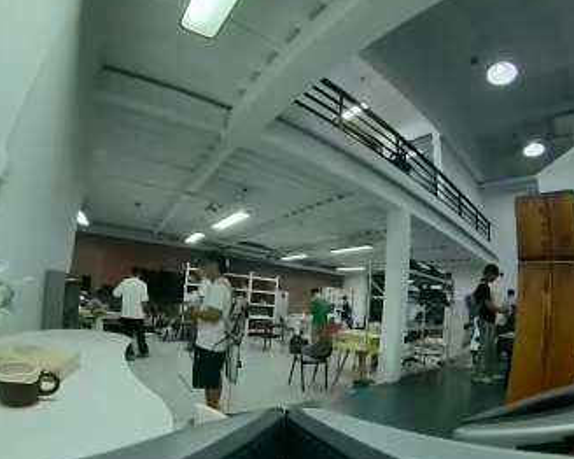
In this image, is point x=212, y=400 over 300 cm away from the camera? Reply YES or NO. NO
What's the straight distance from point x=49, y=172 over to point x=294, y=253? 473 cm
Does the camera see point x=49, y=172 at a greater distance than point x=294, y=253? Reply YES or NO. NO
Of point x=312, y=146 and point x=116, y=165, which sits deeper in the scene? point x=116, y=165
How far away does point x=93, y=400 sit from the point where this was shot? 40 cm
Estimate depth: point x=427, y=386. 289 cm
